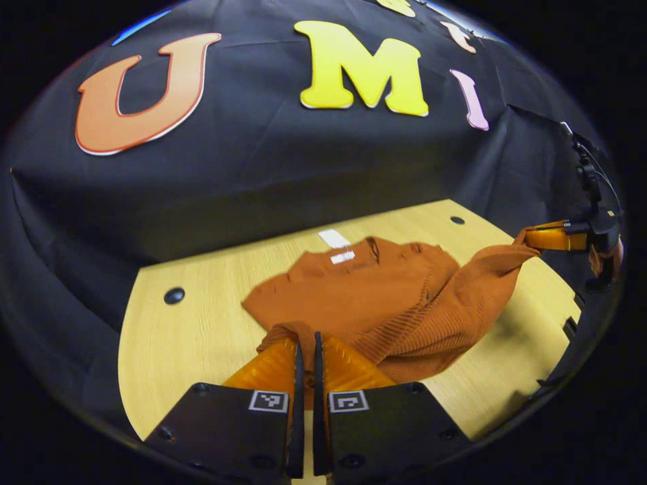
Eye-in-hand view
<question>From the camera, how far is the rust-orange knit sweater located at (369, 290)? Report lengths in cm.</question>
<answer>Estimated at 35.7 cm.</answer>
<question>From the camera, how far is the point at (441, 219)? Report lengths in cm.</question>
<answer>Estimated at 62.5 cm.</answer>
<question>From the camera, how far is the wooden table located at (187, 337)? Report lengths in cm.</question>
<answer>Estimated at 29.0 cm.</answer>
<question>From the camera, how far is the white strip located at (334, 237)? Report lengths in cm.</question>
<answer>Estimated at 53.6 cm.</answer>
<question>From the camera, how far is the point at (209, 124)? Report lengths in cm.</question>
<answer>Estimated at 28.5 cm.</answer>
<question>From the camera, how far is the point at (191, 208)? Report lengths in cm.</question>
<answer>Estimated at 36.8 cm.</answer>
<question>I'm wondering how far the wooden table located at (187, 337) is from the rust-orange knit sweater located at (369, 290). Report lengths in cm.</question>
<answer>roughly 33.9 cm</answer>
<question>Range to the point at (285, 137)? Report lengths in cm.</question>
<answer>Around 35.4 cm.</answer>
